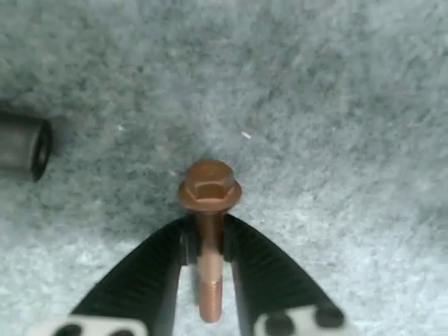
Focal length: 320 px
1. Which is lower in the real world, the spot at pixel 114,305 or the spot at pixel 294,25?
the spot at pixel 294,25
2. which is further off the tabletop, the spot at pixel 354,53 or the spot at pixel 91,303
the spot at pixel 91,303
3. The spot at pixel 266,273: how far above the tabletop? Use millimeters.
32 mm
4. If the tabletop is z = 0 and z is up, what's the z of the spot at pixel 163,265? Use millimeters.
22 mm
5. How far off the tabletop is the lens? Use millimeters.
98 mm
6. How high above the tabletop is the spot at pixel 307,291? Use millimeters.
41 mm
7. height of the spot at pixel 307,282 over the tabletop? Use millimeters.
38 mm
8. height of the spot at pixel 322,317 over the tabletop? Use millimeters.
51 mm
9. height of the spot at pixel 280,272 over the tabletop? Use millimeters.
32 mm
